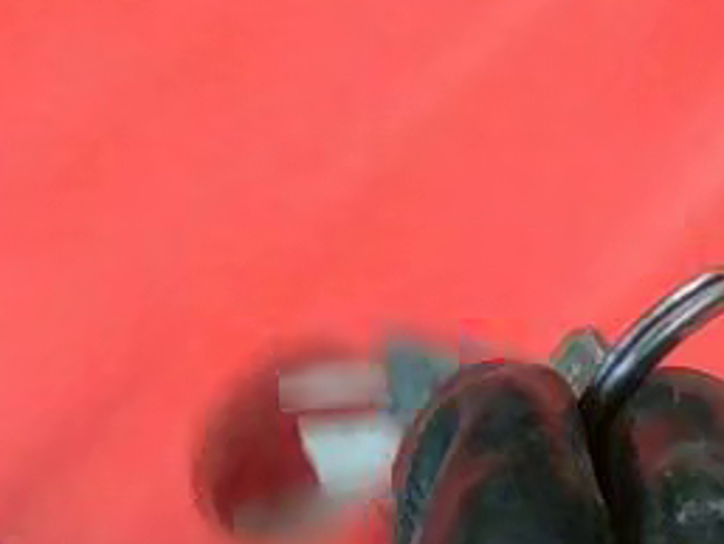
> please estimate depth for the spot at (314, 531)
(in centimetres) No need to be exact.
16 cm
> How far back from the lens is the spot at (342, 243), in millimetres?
184 mm
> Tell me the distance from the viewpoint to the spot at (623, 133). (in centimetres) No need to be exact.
18 cm
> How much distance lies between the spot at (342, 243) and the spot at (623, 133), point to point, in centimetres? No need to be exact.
5 cm
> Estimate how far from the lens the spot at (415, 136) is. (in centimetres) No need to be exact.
19 cm
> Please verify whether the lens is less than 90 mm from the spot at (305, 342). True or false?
false
